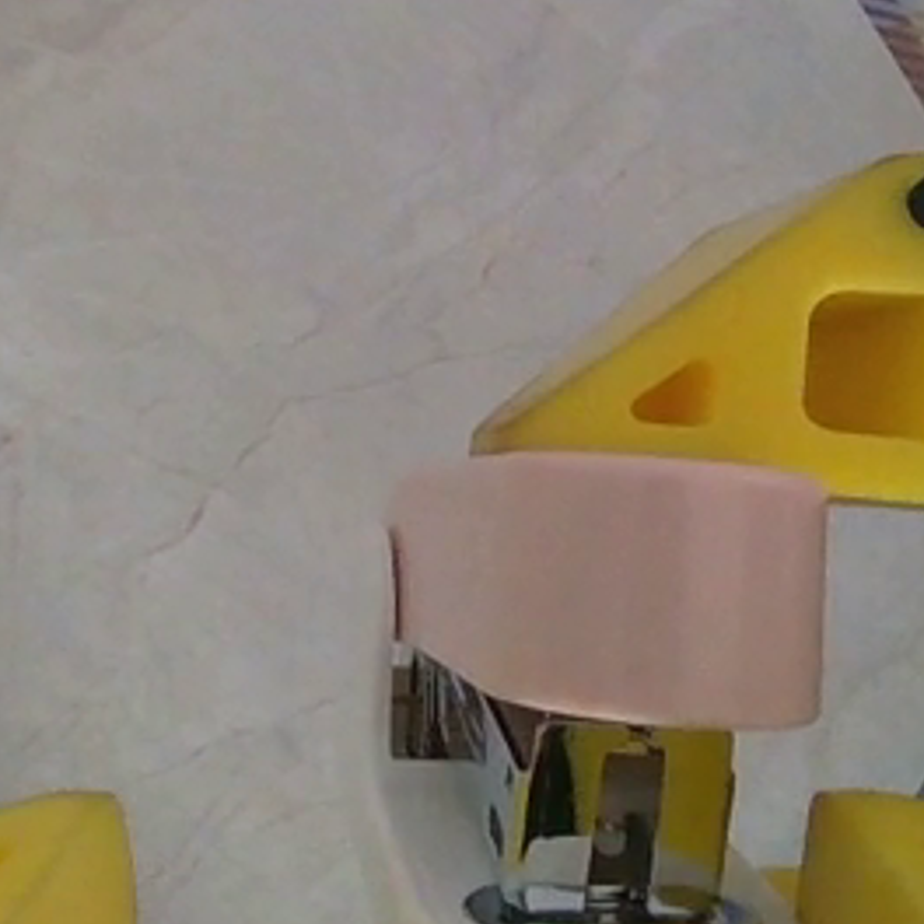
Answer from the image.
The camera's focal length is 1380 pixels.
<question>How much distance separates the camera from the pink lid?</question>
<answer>about 3.2 inches</answer>
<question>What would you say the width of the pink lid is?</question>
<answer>about 0.6 inches</answer>
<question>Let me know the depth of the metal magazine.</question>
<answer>about 3.5 inches</answer>
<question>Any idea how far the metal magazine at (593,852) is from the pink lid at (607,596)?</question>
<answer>about 0.7 inches</answer>
